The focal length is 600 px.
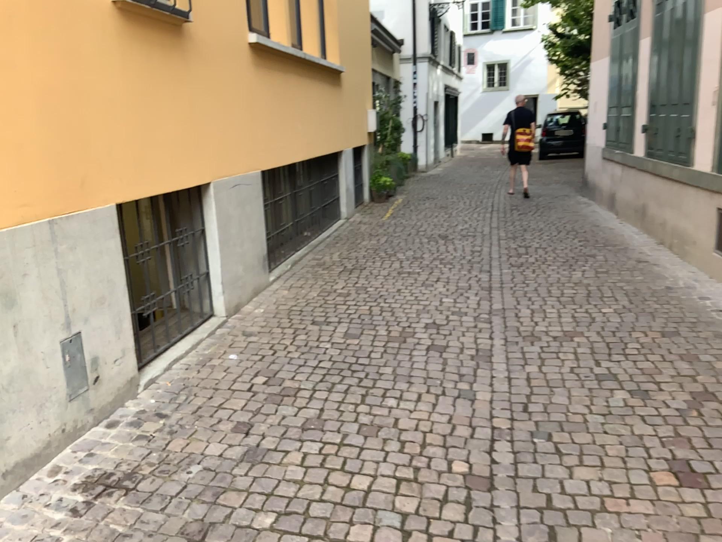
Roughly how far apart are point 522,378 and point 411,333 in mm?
947

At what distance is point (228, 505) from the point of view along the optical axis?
7.75ft

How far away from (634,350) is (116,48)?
3423mm

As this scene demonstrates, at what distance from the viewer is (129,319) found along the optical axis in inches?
129

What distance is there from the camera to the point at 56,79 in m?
2.66

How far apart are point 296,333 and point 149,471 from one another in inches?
68.2

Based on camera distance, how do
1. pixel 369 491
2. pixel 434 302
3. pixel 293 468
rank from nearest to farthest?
pixel 369 491, pixel 293 468, pixel 434 302

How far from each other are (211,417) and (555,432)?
1683mm

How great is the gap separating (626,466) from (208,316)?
9.71 feet

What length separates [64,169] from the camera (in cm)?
271

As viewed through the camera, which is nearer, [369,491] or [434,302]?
[369,491]

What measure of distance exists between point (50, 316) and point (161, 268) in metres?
1.14

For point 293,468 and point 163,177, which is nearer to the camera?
point 293,468

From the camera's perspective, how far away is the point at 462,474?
2.56 meters

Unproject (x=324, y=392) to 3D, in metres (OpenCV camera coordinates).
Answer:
(-0.17, 0.66, 3.31)

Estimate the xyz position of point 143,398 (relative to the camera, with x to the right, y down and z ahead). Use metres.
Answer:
(-1.13, 0.68, 3.24)

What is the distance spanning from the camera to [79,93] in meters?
2.81

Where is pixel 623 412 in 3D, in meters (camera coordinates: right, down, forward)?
(1.33, 0.70, 3.00)

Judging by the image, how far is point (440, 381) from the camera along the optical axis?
3.44 metres

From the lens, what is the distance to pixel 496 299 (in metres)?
4.88

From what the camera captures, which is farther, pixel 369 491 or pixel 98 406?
pixel 98 406

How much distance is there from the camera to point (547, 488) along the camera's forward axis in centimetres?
245

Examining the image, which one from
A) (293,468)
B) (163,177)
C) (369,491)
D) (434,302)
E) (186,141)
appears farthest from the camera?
(434,302)
